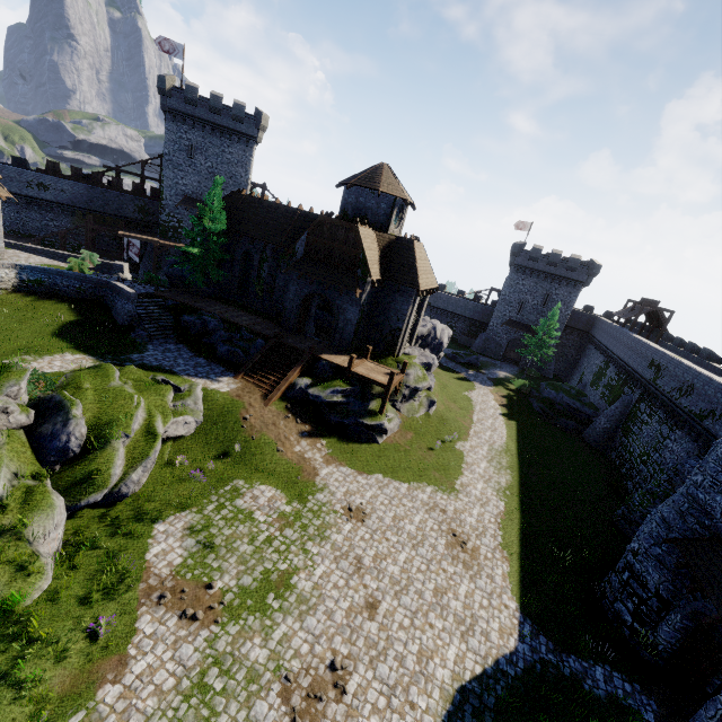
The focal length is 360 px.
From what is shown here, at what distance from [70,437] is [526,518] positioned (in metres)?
23.1

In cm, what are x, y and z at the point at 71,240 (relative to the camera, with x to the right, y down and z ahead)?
(-3502, -1454, 4369)

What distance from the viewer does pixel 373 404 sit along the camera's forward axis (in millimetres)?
24828

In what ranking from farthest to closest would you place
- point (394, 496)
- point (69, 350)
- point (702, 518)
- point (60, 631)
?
point (69, 350)
point (394, 496)
point (702, 518)
point (60, 631)

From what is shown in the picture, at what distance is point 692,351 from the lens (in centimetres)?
3381

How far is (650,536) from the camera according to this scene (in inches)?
630

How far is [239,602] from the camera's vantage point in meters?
12.6

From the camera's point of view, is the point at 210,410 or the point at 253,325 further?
the point at 253,325

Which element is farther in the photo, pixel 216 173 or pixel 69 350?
pixel 216 173

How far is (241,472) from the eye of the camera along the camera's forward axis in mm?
18484

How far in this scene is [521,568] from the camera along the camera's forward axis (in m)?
17.5

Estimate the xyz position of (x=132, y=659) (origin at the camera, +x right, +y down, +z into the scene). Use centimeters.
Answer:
(-656, 857, 1037)

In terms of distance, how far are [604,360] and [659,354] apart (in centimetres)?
1505

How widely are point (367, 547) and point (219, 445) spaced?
9303 mm

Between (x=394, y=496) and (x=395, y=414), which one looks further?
(x=395, y=414)

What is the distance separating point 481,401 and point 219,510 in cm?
2830

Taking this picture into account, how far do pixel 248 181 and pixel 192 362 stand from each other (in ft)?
106

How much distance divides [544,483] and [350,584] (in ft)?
56.2

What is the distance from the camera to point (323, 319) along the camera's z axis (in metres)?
36.3

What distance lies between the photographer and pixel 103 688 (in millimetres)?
9633

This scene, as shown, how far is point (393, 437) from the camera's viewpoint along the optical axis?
82.3 ft

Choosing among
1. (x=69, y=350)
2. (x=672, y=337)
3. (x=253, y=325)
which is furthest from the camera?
(x=672, y=337)

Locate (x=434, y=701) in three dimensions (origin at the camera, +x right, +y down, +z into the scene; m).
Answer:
(2.34, 10.77, 11.43)
